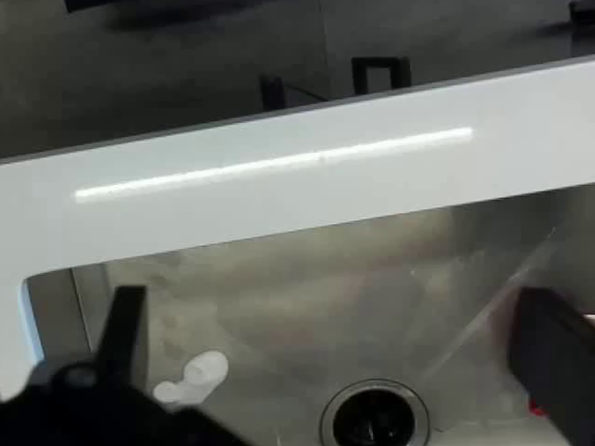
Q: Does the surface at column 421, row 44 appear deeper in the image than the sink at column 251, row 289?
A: yep
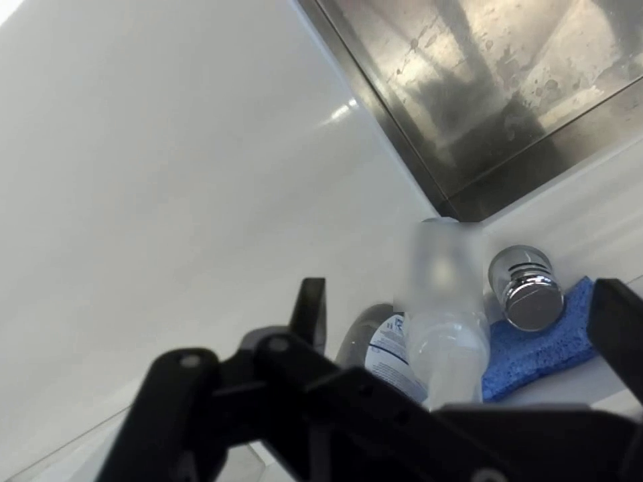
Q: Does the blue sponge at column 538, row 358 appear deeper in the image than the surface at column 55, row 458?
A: nope
